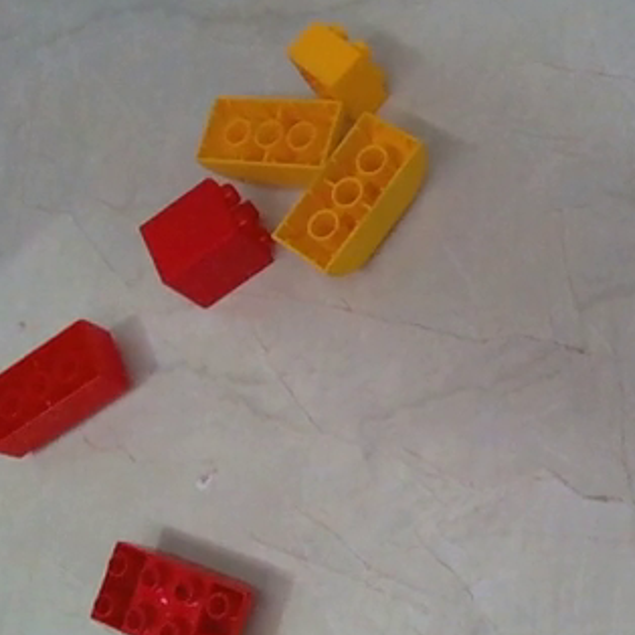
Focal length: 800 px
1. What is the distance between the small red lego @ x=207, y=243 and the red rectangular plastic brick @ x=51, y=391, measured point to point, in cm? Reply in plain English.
Straight-line distance, the small red lego @ x=207, y=243 to the red rectangular plastic brick @ x=51, y=391: 9.5 centimetres.
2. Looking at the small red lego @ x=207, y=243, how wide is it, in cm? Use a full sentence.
The breadth of the small red lego @ x=207, y=243 is about 4.9 centimetres.
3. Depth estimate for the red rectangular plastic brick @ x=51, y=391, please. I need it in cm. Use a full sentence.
The estimated depth of the red rectangular plastic brick @ x=51, y=391 from the camera is 33.8 centimetres.
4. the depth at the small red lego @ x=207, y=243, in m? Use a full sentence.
The depth of the small red lego @ x=207, y=243 is 0.319 metres.
